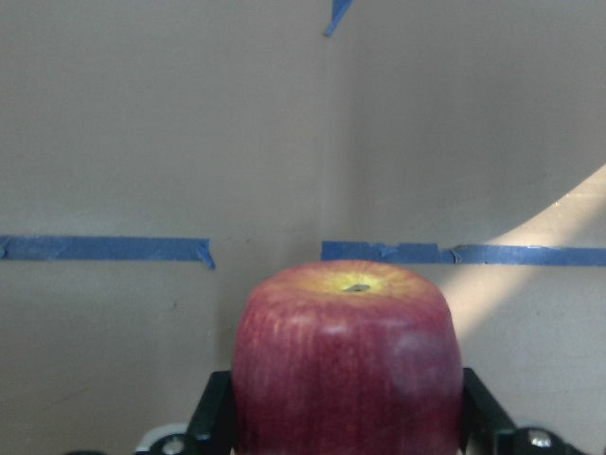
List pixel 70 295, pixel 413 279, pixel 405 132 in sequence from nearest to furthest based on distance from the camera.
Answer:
pixel 413 279, pixel 70 295, pixel 405 132

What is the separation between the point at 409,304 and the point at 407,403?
3.0cm

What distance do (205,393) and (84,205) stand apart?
99mm

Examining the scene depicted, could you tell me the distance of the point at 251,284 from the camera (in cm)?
19.8

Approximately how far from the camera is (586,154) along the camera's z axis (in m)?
0.233

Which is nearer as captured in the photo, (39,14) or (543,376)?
(39,14)

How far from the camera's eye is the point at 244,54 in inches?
7.67

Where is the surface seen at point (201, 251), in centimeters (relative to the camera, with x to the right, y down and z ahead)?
(-4.6, 1.0, 19.2)

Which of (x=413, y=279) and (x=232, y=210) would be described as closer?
(x=413, y=279)

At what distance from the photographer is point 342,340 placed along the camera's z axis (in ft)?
0.410

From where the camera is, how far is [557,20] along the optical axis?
22.7cm

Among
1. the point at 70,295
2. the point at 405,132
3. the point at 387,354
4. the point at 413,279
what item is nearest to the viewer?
the point at 387,354

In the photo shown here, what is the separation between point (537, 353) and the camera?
0.229 metres

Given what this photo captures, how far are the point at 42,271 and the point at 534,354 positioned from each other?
0.238m

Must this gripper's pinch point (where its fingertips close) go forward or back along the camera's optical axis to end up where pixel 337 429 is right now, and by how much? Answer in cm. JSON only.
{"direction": "back", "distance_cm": 3.9}

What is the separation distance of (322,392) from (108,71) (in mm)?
154

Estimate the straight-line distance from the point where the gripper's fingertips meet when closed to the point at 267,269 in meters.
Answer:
0.063

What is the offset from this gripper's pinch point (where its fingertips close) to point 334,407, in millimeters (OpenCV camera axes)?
(-4, -8, -39)

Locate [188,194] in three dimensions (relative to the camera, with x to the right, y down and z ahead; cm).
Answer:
(-5.1, -1.5, 19.1)

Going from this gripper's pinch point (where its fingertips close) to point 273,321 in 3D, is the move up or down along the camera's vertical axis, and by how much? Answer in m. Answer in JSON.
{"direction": "up", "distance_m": 0.029}

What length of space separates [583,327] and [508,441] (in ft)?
0.527

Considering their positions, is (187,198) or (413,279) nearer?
(413,279)

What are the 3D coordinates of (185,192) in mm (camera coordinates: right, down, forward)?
(-52, -16, 191)

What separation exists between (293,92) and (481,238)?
117mm

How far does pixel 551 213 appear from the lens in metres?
0.229

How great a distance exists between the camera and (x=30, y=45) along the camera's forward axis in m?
0.177

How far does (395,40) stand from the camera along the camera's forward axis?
0.209 metres
